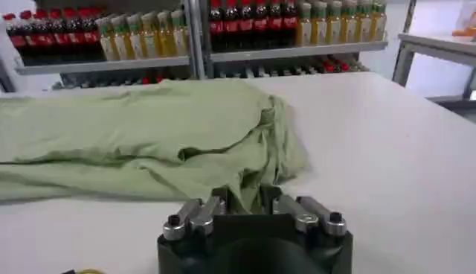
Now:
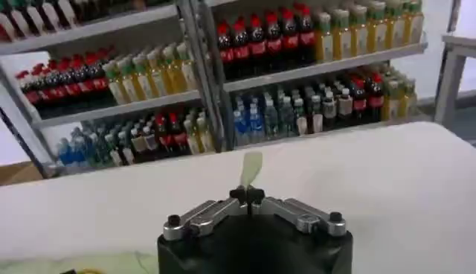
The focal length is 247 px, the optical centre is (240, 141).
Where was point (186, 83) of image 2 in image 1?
[176, 48]
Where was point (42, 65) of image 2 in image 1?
[30, 12]
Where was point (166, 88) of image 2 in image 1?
[156, 50]
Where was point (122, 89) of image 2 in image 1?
[113, 46]
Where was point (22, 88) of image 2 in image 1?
[8, 31]
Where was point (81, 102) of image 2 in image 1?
[69, 53]
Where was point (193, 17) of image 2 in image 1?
out of view
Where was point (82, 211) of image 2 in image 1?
[92, 104]
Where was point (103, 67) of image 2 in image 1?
[96, 22]
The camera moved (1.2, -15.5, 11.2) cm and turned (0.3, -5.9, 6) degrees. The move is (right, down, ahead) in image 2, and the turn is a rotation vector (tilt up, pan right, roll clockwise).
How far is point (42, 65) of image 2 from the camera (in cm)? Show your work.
In image 1: (30, 12)
Lens distortion: small
Corrected for the turn = (30, 12) rotated by (-0.3, 5.9, -6) degrees = (60, 43)
Disparity in y = 43 - 65 = -22 px
Pixels from centre = 43 - 141 = -98 px
Depth = (focal length * move down - pixels from centre * move ahead) / disparity = (247 * (-15.5) - (-98) * 11.2) / (-22) = (-3828.5 - (-1097.6)) / (-22) = -2730.9 / (-22) = 124.1 cm
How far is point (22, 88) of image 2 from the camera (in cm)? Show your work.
In image 1: (8, 31)
Lens distortion: small
Corrected for the turn = (8, 31) rotated by (-0.3, 5.9, -6) degrees = (43, 63)
Disparity in y = 63 - 88 = -25 px
Pixels from centre = 63 - 141 = -78 px
Depth = (focal length * move down - pixels from centre * move ahead) / disparity = (247 * (-15.5) - (-78) * 11.2) / (-25) = (-3828.5 - (-873.6)) / (-25) = -2954.9 / (-25) = 118.2 cm
